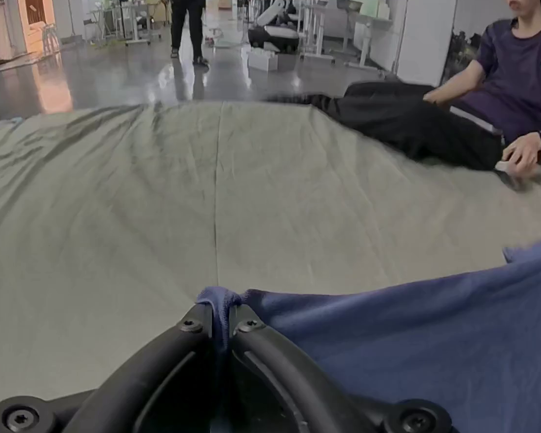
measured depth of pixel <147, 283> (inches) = 13
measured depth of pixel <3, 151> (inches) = 19
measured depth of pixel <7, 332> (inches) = 9
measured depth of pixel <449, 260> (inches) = 17
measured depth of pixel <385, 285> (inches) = 15
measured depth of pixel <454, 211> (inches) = 21
